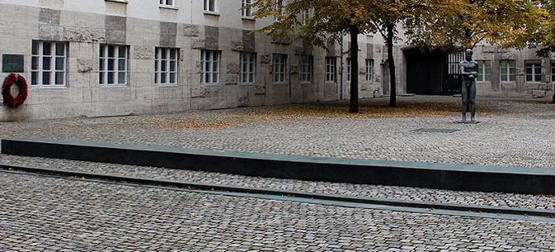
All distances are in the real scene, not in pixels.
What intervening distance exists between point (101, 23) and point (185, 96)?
488 centimetres

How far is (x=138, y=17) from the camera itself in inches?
1048

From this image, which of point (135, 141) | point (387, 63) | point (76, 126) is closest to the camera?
point (135, 141)

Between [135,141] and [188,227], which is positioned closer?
[188,227]

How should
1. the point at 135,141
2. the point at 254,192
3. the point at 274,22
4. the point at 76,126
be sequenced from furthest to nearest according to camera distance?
the point at 274,22, the point at 76,126, the point at 135,141, the point at 254,192

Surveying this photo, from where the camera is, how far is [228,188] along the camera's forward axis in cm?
1028

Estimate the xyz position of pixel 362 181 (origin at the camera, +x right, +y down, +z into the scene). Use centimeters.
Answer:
(116, 75, 1048)

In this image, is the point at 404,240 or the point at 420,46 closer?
the point at 404,240

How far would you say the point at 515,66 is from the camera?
1848 inches

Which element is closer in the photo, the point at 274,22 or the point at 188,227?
the point at 188,227

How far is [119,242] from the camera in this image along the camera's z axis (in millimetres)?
7022

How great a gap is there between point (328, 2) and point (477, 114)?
711 centimetres

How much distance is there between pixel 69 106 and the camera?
78.6 feet

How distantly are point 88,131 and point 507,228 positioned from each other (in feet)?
43.6

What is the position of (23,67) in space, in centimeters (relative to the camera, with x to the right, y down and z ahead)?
(-720, -167, 2228)

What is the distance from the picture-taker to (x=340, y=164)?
10.7 metres

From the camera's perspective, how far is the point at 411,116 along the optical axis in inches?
1045

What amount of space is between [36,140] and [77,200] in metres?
4.74

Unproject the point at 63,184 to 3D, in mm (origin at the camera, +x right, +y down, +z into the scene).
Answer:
(-2920, 795, 10734)

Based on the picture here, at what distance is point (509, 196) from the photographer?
939cm

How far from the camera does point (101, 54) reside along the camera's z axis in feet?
83.6

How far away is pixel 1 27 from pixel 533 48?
3108 cm

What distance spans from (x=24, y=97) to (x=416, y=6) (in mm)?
13908
